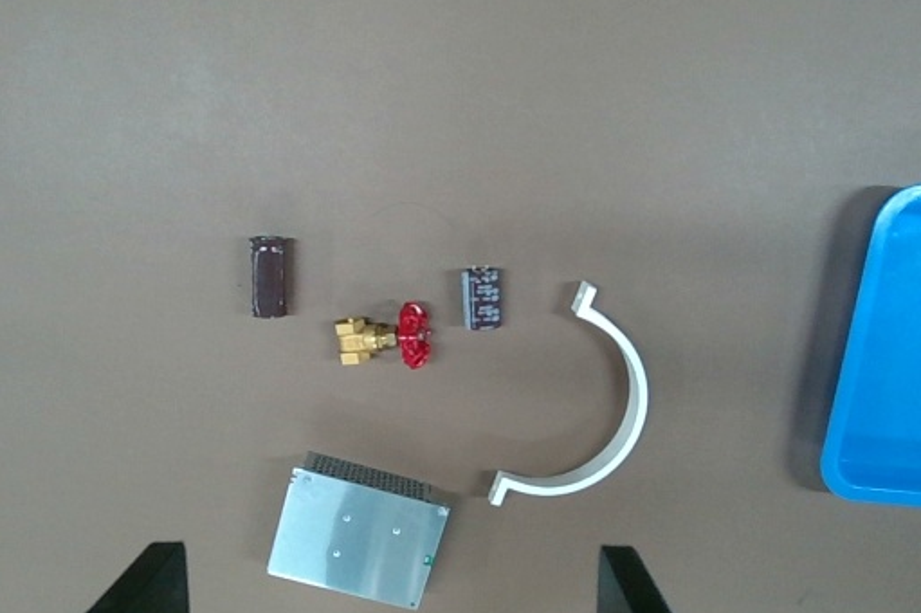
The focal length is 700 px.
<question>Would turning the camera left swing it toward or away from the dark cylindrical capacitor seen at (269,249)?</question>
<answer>toward</answer>
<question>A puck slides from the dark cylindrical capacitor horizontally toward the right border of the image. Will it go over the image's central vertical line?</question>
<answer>yes</answer>
